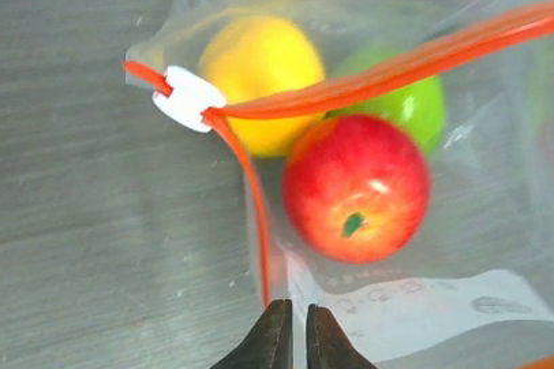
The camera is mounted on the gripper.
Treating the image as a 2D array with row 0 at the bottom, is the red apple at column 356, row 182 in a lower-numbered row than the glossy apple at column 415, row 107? Yes.
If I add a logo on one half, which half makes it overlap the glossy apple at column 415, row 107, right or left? Right.
